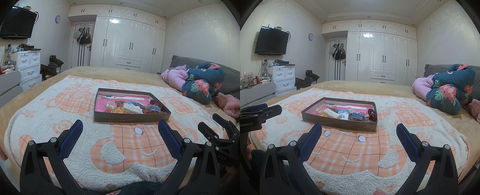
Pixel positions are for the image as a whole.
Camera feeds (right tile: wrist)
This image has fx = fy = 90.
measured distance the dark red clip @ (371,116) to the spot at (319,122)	0.7 feet
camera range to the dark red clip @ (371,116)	1.1 feet
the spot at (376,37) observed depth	7.9 feet
